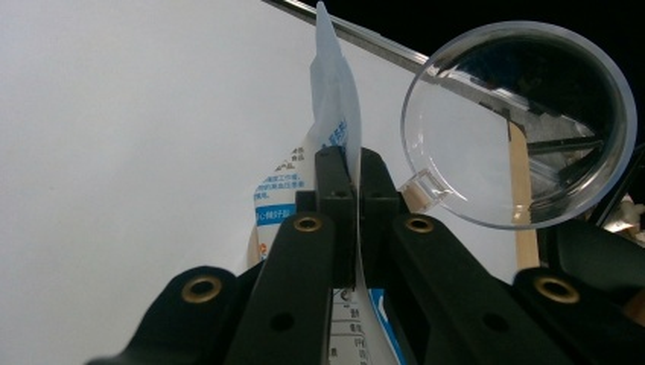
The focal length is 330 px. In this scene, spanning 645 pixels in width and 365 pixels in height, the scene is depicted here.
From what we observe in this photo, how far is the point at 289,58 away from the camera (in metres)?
0.329

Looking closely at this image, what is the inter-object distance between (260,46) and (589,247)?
40.9 centimetres

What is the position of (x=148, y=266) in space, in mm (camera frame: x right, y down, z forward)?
(-106, 52, 202)

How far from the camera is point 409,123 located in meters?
0.155

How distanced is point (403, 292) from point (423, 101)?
0.339ft

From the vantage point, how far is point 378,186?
0.092 metres

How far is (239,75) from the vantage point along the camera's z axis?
0.978 ft

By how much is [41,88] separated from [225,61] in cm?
13.9

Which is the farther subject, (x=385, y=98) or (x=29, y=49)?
(x=385, y=98)

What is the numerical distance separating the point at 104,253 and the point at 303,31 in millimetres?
284

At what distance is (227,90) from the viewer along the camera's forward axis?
11.26 inches

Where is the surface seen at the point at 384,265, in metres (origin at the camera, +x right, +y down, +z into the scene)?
(0.016, 0.022, 0.086)

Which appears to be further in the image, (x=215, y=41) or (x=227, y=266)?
(x=215, y=41)

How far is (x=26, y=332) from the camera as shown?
170mm

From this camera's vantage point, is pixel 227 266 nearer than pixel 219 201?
Yes

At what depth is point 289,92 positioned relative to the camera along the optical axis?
12.09 inches

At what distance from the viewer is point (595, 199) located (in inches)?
4.57

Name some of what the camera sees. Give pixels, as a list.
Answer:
- open round lid (525, 114)
